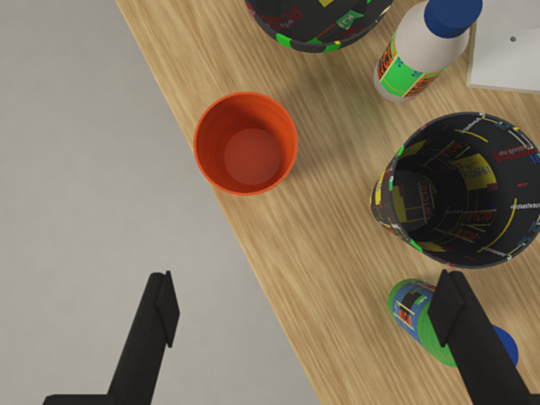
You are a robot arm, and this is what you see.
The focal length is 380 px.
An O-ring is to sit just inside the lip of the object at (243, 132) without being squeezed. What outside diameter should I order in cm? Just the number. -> 7.4
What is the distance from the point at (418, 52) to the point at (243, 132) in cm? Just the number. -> 15.5
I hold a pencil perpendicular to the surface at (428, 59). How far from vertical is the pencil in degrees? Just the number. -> 65
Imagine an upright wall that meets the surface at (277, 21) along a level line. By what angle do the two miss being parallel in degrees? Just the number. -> 43
